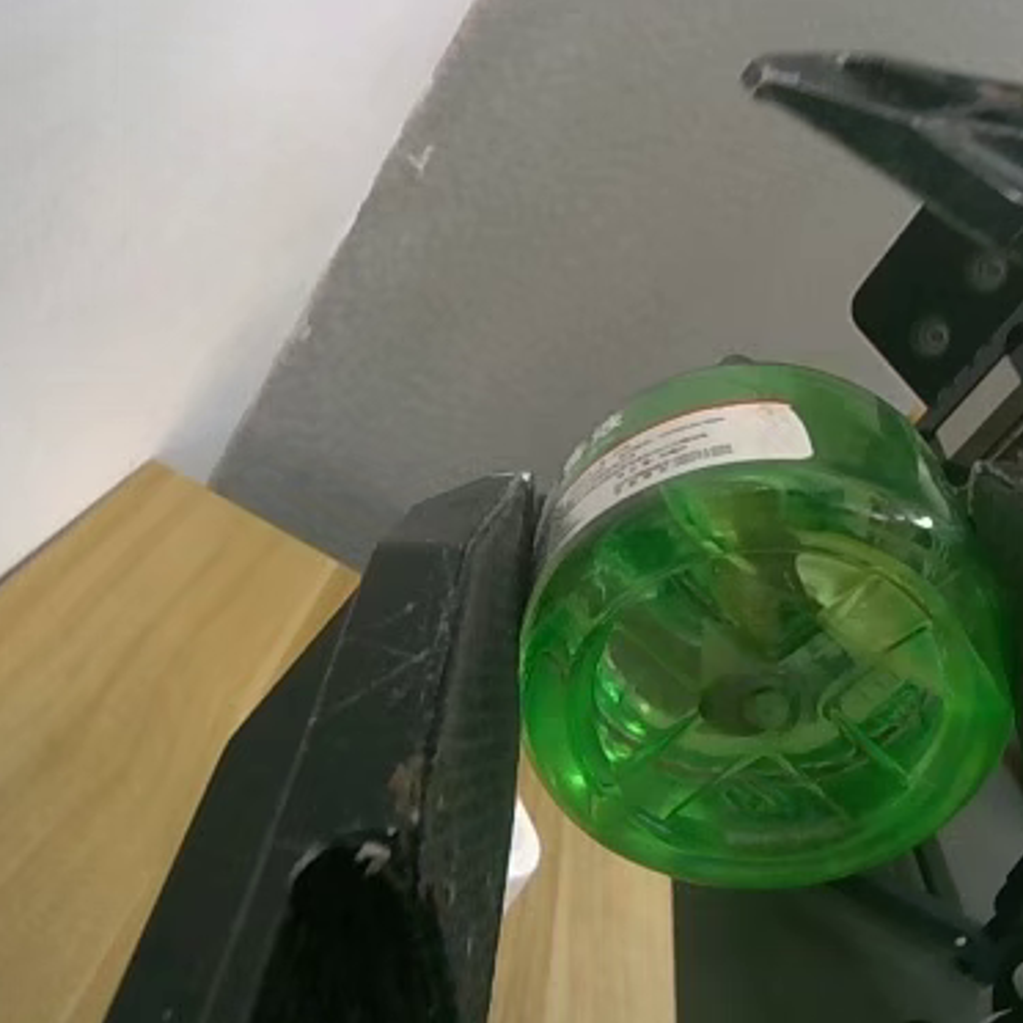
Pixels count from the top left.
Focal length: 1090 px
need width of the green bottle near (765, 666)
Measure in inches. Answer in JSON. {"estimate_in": 1.6}
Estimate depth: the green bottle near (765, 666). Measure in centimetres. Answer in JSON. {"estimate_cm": 9.5}
